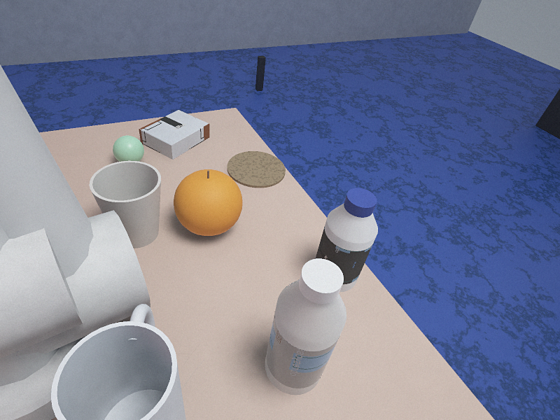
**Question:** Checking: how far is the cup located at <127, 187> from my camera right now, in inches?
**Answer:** approximately 17.1 inches

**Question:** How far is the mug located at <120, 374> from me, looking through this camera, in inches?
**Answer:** approximately 11.1 inches

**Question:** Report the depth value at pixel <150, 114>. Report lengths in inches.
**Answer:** approximately 86.3 inches

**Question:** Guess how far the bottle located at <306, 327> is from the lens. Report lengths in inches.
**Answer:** approximately 10.3 inches

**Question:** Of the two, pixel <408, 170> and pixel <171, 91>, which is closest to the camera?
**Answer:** pixel <408, 170>

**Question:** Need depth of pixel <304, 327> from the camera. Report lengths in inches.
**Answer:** approximately 10.3 inches

